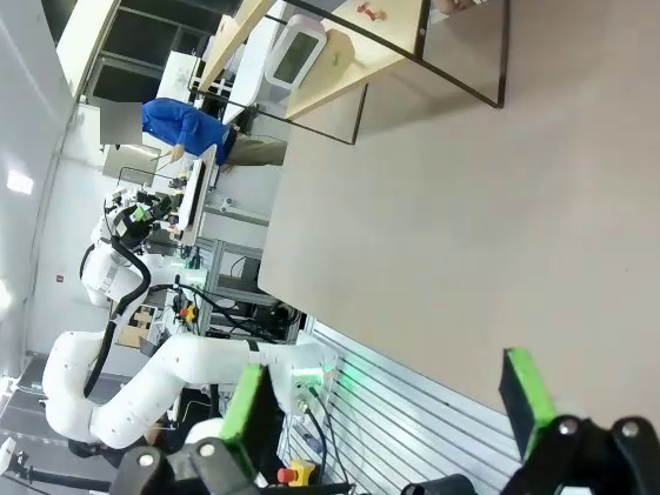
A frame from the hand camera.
Prompt: How far is the point at (x=401, y=375) from where the picture was taken? Answer in centimetres. Answer in JSON.
Response: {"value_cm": 78.8}

Prompt: Give me the range from the camera to the point at (x=613, y=73). Answer in centimetres. Answer in JSON.
Response: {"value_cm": 37.7}

Prompt: How far is the point at (x=239, y=346) away from the shelf at (x=350, y=60)? Answer in centimetres. Answer in JSON.
Response: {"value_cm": 69.0}

Prompt: How far do you reckon the point at (x=555, y=254) is from the point at (x=239, y=233)? Answer in centimetres. Answer in JSON.
Response: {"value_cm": 299.0}

